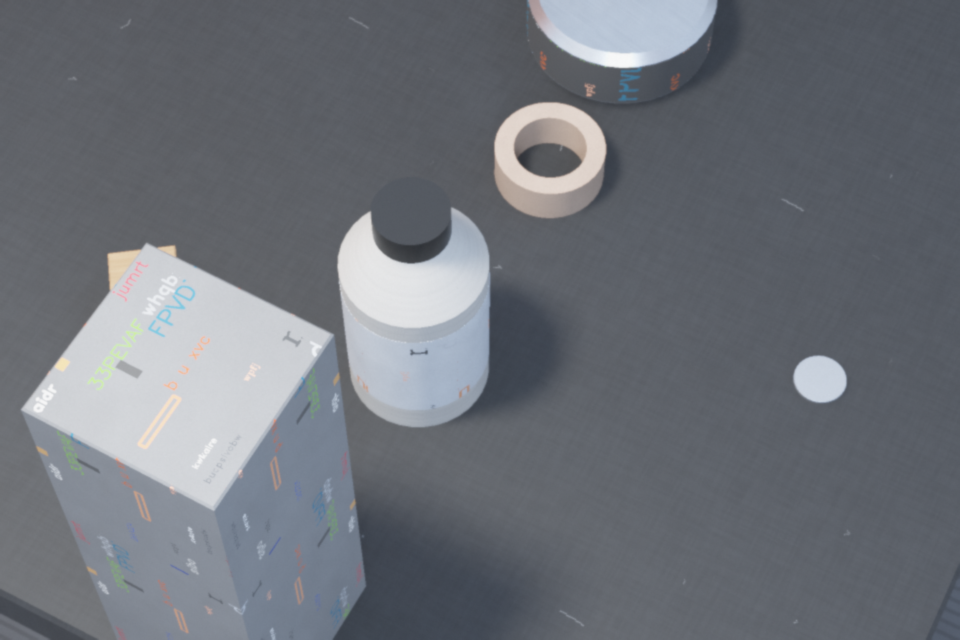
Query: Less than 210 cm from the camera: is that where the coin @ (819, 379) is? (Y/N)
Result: Y
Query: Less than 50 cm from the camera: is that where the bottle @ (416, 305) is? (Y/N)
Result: N
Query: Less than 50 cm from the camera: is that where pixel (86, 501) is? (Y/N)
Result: N
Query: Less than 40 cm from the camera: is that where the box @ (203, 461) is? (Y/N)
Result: N
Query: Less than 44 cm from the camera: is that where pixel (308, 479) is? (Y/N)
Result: N
